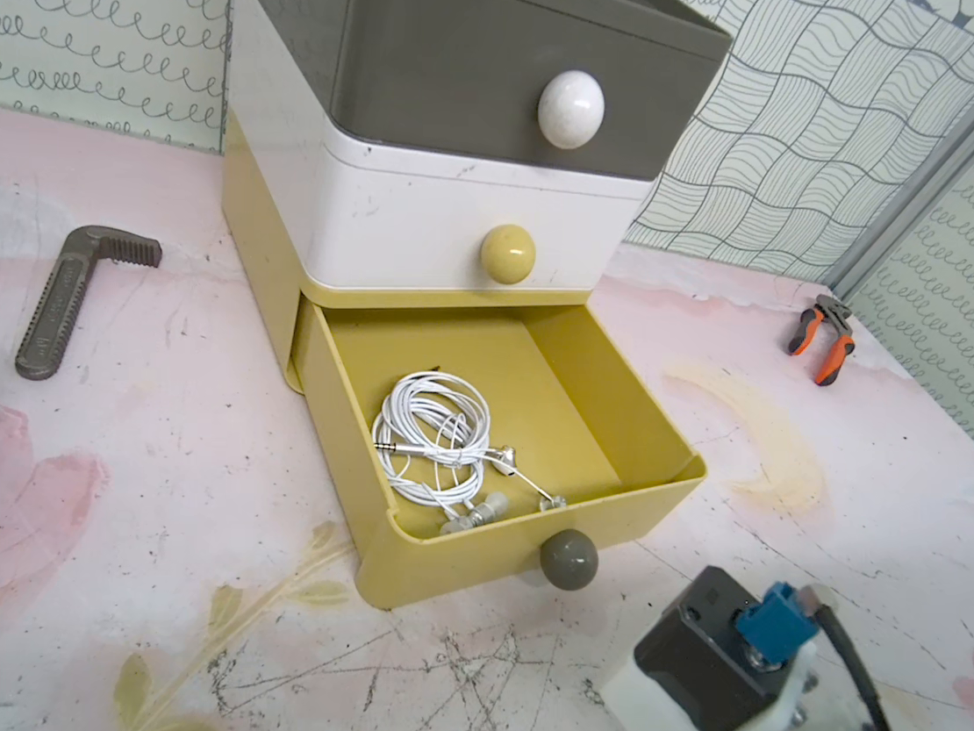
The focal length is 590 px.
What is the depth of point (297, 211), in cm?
29.7
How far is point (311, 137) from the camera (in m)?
0.271
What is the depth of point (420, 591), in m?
0.280
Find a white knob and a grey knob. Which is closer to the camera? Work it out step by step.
White knob: pixel (569, 104), depth ~ 25.3 cm
Grey knob: pixel (569, 551), depth ~ 29.1 cm
Compare the depths: 25.3 < 29.1
Answer: white knob
